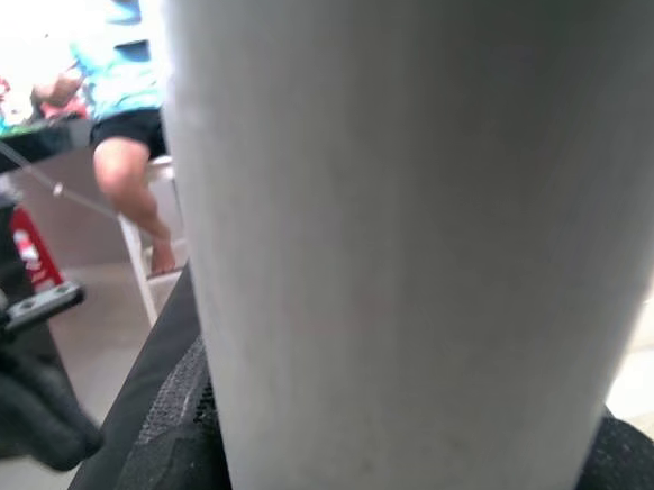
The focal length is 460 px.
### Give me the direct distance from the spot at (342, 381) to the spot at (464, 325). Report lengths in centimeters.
1.5 cm

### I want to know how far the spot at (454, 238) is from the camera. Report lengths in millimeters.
45 mm

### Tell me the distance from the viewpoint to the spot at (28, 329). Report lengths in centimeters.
21.9 cm

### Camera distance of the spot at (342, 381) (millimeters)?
53 mm

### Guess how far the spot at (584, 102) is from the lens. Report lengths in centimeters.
4.1 cm

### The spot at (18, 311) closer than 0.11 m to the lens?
No

